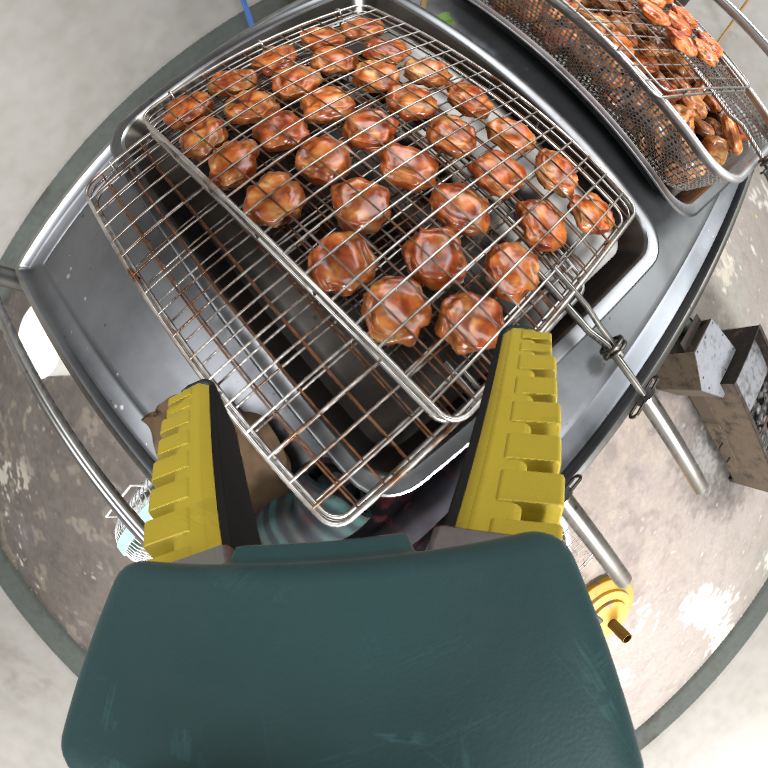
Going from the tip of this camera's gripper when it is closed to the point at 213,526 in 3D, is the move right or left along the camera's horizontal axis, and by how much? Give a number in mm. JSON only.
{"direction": "left", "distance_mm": 27}

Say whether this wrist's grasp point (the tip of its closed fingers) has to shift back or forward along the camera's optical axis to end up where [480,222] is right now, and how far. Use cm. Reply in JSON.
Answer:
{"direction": "forward", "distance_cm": 7.6}

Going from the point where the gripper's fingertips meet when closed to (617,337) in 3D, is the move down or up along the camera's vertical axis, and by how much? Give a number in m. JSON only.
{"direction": "up", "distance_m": 0.032}

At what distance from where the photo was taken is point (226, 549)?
2.48 inches

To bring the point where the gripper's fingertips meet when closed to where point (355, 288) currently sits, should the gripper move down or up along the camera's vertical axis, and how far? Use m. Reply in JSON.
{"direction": "up", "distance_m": 0.054}

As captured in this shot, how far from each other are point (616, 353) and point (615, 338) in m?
0.015

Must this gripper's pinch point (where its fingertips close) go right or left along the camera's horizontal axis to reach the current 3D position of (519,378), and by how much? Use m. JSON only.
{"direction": "right", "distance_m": 0.047}

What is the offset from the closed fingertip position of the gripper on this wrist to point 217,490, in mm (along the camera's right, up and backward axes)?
(-30, -26, 57)

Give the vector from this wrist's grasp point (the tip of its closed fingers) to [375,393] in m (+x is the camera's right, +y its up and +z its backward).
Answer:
(0.004, -0.007, -0.128)

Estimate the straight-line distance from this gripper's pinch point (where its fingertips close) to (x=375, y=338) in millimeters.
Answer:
69

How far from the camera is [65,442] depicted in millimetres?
203

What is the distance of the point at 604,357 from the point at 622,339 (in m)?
0.018

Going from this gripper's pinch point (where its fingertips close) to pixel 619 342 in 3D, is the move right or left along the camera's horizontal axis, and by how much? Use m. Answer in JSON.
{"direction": "right", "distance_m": 0.165}

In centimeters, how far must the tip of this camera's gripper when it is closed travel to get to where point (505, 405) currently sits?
6.5

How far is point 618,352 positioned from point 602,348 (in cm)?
1.7

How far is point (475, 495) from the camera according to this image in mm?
68

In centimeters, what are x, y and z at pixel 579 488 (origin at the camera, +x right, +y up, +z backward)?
(69.1, -36.9, -116.3)

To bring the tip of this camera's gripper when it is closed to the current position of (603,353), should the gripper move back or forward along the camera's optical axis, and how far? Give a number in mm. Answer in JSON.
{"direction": "forward", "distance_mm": 81}

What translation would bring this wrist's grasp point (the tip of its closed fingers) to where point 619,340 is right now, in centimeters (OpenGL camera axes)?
(16.6, 2.9, -7.2)

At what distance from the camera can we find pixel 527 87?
0.798ft
